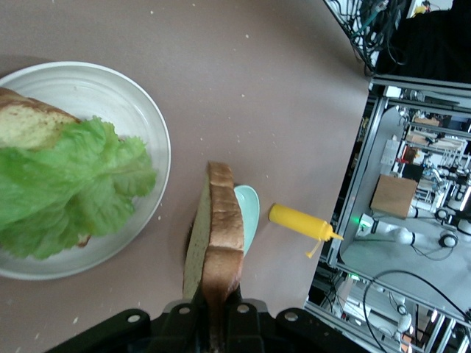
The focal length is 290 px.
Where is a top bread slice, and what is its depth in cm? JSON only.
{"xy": [213, 240], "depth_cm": 14.1}
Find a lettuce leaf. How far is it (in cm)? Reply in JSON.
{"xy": [70, 184], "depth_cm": 23.7}
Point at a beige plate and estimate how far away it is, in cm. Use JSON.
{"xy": [151, 121], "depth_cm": 31.5}
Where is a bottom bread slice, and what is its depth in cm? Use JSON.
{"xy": [26, 124], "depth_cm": 19.6}
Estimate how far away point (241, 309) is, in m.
0.117
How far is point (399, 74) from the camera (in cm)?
123.0
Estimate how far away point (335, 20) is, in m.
0.717
